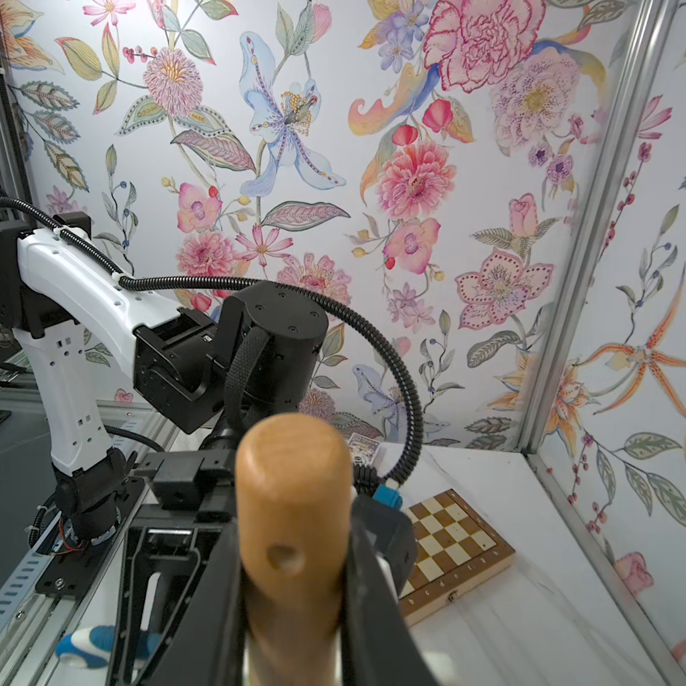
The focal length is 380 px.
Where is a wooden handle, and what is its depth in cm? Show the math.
Location: (292, 451)
Opposite edges: (240, 549), (346, 549)
Size in the image = 346 - 240 = 106 px
Physical size: about 2.1 cm
Distance = focal length * physical size / size in the image = 380 * 2.1 / 106 = 7.5 cm
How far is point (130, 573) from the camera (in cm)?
17.7
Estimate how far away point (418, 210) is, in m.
0.684
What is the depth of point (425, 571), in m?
0.521
